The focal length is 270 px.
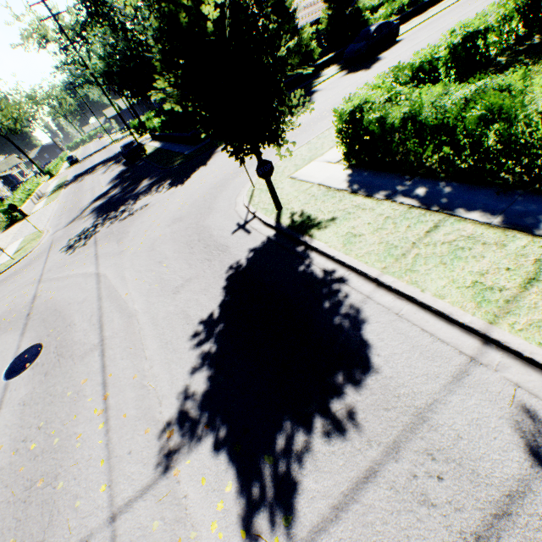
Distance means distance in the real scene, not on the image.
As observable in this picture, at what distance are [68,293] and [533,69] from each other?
17443mm

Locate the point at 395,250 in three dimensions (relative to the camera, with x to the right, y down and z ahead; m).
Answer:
(2.41, -0.40, 5.27)

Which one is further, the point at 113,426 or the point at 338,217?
the point at 338,217

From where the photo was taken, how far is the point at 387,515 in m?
2.79

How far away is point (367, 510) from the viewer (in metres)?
2.87

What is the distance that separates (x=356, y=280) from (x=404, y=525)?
3468mm

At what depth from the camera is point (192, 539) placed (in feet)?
10.6

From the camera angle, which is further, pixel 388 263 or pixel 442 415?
pixel 388 263

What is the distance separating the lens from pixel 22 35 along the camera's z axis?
117 ft

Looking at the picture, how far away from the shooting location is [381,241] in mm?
5578

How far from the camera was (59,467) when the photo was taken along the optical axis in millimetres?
4664

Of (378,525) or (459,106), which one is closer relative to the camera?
(378,525)

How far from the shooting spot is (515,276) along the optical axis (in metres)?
4.00

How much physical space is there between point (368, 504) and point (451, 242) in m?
4.23

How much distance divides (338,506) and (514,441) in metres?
1.98

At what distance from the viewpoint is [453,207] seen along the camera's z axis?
552cm

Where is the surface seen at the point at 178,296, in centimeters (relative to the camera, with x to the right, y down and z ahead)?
(-242, 68, 708)

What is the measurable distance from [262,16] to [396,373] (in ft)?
20.2

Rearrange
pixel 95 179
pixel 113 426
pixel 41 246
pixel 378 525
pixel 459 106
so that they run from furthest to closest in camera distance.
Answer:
pixel 95 179 > pixel 41 246 > pixel 459 106 > pixel 113 426 > pixel 378 525

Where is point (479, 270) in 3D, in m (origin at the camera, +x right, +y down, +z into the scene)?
(3.29, -0.01, 4.28)

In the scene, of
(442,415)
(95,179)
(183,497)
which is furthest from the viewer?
(95,179)

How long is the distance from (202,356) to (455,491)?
13.5 feet

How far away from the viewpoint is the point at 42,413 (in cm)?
579
